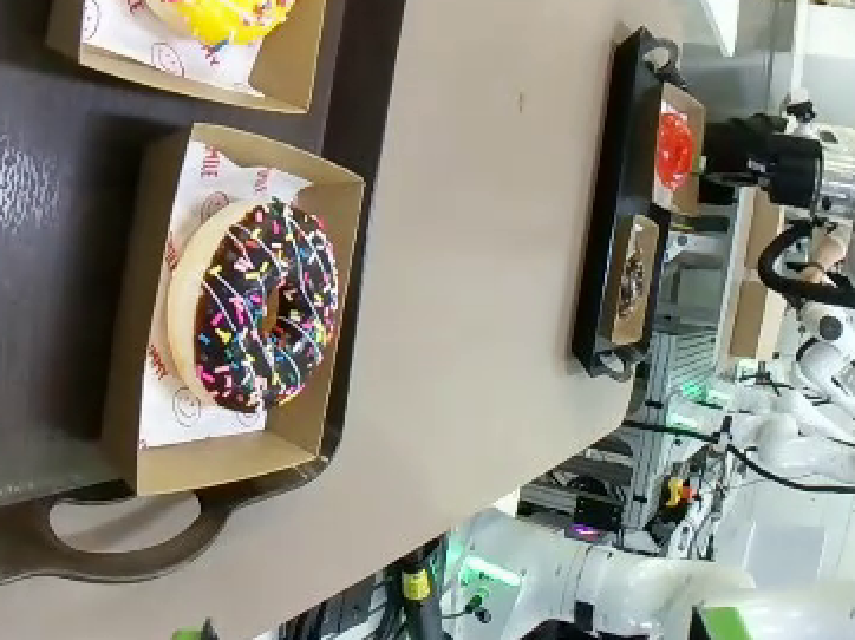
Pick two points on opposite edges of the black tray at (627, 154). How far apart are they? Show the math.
Physical size ≈ 40.1 cm
Edges: (606, 373), (657, 39)
Size in the image = sqrt((657 - 606)^2 + (373 - 39)^2) = 338 px
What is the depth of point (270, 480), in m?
0.42
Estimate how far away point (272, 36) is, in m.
0.35
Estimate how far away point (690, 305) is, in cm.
274.2
